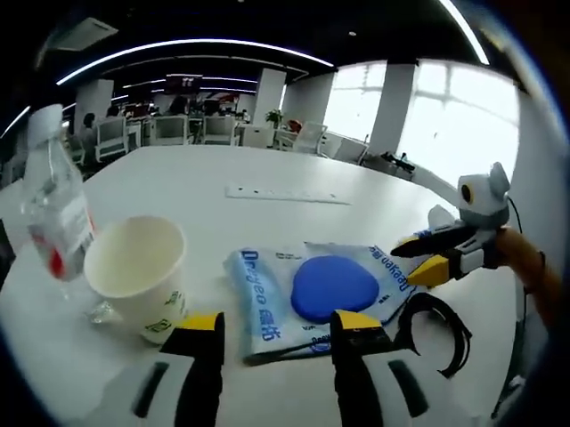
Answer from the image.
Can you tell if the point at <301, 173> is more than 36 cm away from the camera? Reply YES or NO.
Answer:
YES
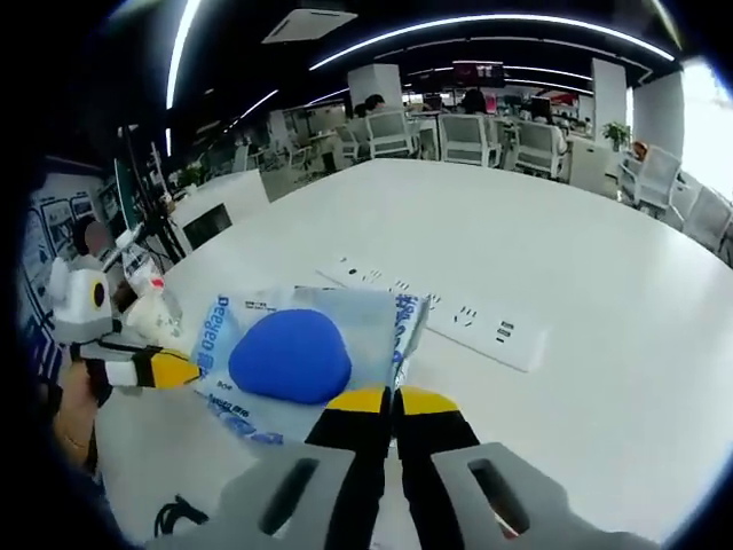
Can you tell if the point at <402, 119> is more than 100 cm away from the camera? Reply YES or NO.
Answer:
YES
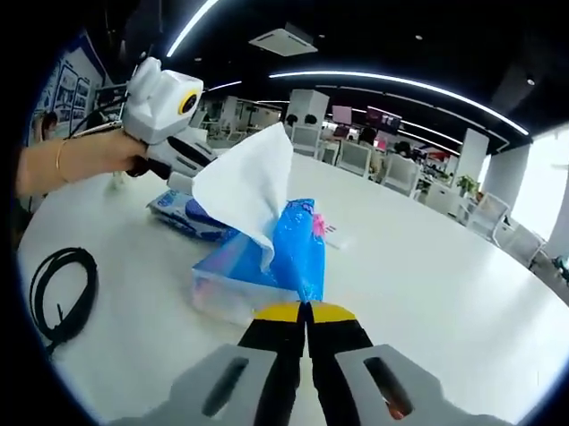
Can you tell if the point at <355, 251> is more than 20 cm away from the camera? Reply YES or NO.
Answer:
YES
